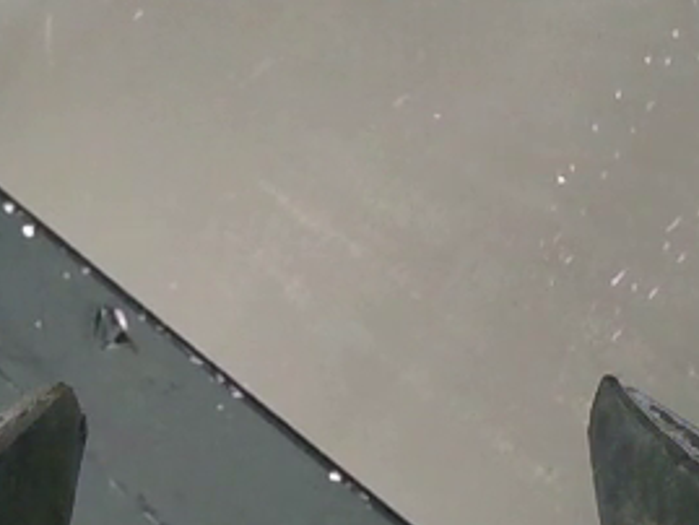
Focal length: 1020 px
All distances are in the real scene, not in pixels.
[request] Let me check the distance from point <203, 11> to point <622, 476>.
[reply] 35.6cm
[request] Let me check the distance from point <268, 469> to point <598, 435>.
[reply] 26.6cm
[request] Let me check the distance from point <266, 89> to point <89, 222>.
[reply] 10.0cm
[request] I wonder if point <598, 435> is further away from the camera than point <240, 9>.
[reply] No
[request] Identify whichever of point <268, 469> and point <622, 476> lies farther from the camera.
[reply] Point <268, 469> is further.
[request] What distance separates point <203, 11> from the camera?
[reply] It's roughly 44.4cm from the lens.
[request] Estimate depth: point <266, 89>.
[reply] Somewhere near 42.5cm.
